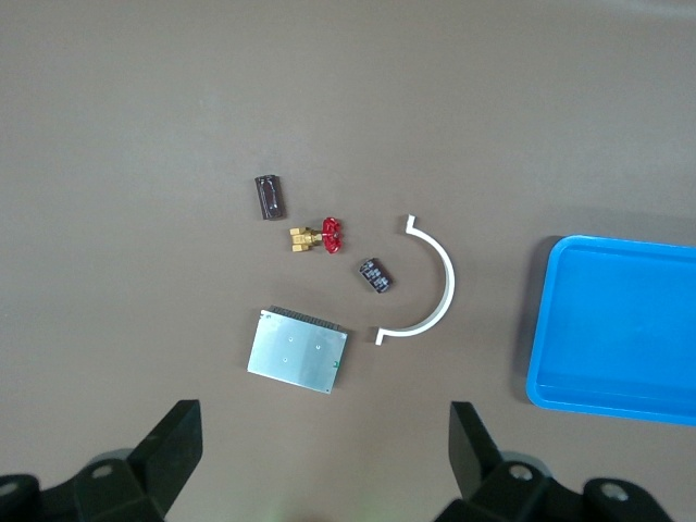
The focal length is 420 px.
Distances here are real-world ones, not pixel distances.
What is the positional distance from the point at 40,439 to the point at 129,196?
1.433ft

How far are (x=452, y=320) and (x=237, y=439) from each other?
0.40 metres

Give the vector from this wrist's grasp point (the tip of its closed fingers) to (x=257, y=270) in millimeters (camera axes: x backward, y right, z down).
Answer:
(-479, -133, -55)

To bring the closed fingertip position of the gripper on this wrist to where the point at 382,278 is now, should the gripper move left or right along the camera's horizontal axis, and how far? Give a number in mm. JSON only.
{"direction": "right", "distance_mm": 55}

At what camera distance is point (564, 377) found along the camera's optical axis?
0.65 meters

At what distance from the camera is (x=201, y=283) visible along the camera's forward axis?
64.9 centimetres

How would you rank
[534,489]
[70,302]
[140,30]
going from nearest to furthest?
[534,489] < [140,30] < [70,302]

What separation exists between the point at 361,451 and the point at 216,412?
0.24 metres

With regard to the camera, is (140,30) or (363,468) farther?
(363,468)

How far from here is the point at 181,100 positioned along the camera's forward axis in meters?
0.61

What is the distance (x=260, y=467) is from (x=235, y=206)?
1.394ft

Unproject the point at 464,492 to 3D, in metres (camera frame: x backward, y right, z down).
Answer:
(-0.131, 0.035, 0.071)

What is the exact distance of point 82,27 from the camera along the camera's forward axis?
0.60 metres

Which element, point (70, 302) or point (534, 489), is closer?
point (534, 489)

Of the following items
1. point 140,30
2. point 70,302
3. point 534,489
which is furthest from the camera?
point 70,302

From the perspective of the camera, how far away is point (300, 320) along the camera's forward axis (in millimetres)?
616

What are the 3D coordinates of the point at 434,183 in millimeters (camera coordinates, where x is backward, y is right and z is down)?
(-617, 121, -120)

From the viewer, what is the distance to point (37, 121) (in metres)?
0.62

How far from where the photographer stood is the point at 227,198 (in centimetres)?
62.9

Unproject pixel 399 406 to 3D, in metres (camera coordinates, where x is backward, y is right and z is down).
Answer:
(-0.667, 0.076, 0.223)

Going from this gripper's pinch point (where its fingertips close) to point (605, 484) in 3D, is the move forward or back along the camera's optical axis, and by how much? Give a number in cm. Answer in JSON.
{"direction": "back", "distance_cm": 6.5}

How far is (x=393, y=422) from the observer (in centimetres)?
67.2

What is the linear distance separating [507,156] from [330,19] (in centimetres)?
31.9

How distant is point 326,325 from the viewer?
0.63 meters

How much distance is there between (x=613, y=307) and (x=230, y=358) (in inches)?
23.41

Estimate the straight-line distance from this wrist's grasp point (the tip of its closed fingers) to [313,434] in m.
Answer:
0.56

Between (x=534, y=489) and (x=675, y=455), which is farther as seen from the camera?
(x=675, y=455)
